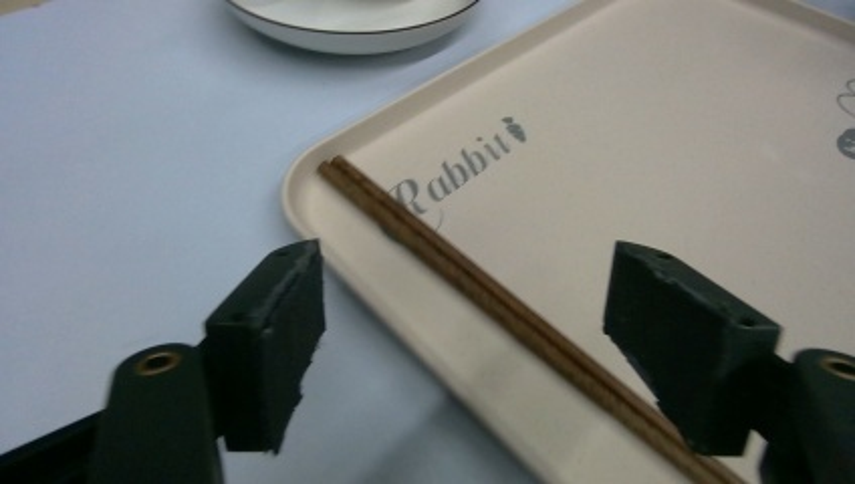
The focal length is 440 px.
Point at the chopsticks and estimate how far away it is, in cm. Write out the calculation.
Pixel: (484, 293)
Endpoints: (518, 342), (540, 315)
Size in the image = sqrt((540 - 518)^2 + (342 - 315)^2) = 35 px
Real size ≈ 1.4 cm
Distance = focal length * real size / size in the image = 440 * 1.4 / 35 = 17.6 cm
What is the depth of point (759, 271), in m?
0.187
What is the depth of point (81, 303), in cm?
16.6
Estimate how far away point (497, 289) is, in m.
0.174
